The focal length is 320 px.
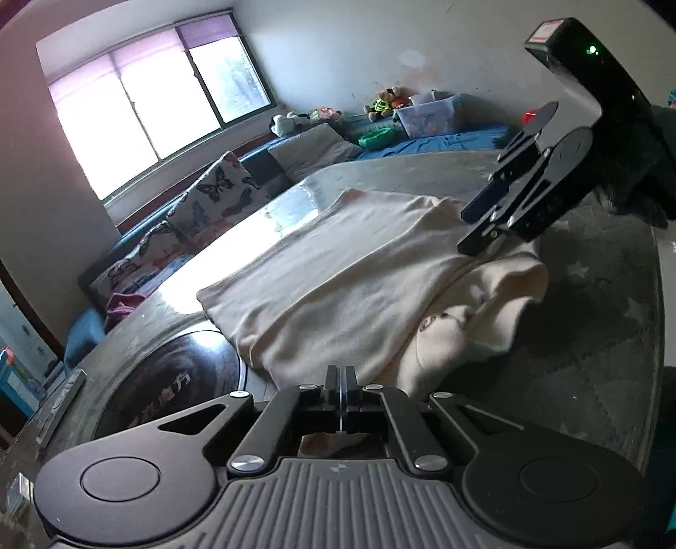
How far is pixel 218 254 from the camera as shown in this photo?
533 millimetres

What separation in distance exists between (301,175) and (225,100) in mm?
1440

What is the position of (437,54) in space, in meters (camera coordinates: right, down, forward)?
(0.665, -1.656, 1.604)

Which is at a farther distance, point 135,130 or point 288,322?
point 135,130

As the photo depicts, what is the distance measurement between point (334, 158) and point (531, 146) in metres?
2.115

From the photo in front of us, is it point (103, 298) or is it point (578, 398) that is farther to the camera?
point (103, 298)

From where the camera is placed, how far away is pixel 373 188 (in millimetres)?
493

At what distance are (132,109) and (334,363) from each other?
2.979 m

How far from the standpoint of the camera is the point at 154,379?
0.998ft

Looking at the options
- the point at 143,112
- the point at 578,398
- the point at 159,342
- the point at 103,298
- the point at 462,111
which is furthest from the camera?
the point at 143,112

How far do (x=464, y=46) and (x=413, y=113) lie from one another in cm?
63.5

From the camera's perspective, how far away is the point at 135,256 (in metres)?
1.486

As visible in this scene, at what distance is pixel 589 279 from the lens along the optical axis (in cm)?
17.9

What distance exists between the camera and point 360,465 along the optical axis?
63 millimetres

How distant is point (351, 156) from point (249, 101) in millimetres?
1506

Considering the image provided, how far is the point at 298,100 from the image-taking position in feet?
8.719

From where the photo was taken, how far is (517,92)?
1.448 metres

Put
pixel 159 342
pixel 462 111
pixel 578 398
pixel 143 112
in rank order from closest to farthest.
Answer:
pixel 578 398 < pixel 159 342 < pixel 462 111 < pixel 143 112

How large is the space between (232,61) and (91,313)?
273.1cm

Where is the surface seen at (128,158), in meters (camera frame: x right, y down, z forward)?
(-1.802, -1.167, 2.034)

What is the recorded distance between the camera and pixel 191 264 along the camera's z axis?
1.833 ft

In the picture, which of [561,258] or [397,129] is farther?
[397,129]

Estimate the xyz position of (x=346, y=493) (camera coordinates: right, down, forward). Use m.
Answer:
(0.001, 0.040, 0.055)
